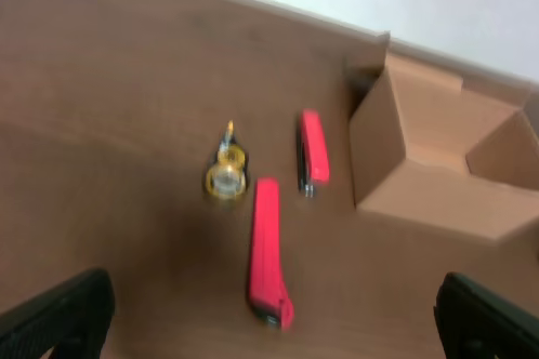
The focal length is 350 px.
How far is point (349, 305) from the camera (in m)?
0.326
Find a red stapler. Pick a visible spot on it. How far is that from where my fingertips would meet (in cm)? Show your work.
Where the fingertips would meet: pixel (269, 289), depth ≈ 9.5 cm
Red stapler: pixel (268, 300), depth ≈ 29.1 cm
Ahead = object depth - fingertip depth = 29.1 - 9.5 = 19.6 cm
Right of the fingertips ≈ -0.3 cm
Down from the fingertips ≈ 7.8 cm
Straight-line distance = √(ahead² + right² + down²) = √(19.6² + (-0.3)² + 7.8²) = 21.1 cm
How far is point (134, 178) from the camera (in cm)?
33.4
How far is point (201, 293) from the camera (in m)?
0.293
